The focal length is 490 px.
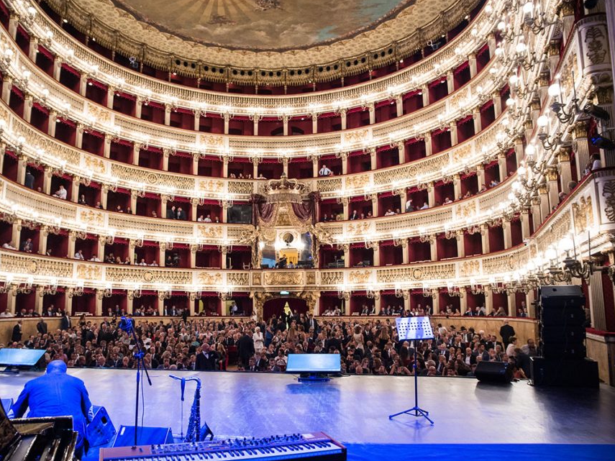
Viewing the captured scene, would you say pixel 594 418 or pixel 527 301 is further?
pixel 527 301

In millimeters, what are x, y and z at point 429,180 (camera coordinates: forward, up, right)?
(30398, 3101, 7526)

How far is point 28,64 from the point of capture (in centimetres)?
2465

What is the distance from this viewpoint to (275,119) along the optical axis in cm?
3698

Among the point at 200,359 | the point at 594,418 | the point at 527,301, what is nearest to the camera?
the point at 594,418

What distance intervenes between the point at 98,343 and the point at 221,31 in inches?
893

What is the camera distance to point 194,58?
36119 mm

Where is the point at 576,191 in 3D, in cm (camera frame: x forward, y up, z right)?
(1161, 91, 629)

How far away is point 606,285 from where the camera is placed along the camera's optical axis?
36.9 feet

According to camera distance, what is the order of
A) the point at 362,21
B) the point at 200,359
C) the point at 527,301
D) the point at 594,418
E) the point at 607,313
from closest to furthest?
the point at 594,418 < the point at 607,313 < the point at 200,359 < the point at 527,301 < the point at 362,21

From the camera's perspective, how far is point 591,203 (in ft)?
35.2

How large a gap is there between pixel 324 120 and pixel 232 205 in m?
9.45

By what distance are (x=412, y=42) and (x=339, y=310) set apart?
18721 millimetres

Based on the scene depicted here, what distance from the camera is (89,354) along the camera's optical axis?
16069mm

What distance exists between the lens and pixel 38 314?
24.0 meters

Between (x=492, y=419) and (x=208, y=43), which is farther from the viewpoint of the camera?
(x=208, y=43)

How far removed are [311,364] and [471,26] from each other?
2345cm

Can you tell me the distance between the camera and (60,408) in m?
5.57

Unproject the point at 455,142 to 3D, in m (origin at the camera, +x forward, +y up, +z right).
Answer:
(29.32, 5.21, 8.79)

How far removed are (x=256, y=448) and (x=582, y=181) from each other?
32.5ft

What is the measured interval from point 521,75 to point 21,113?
78.4 feet

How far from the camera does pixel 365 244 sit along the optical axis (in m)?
33.1

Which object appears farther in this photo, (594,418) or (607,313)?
(607,313)
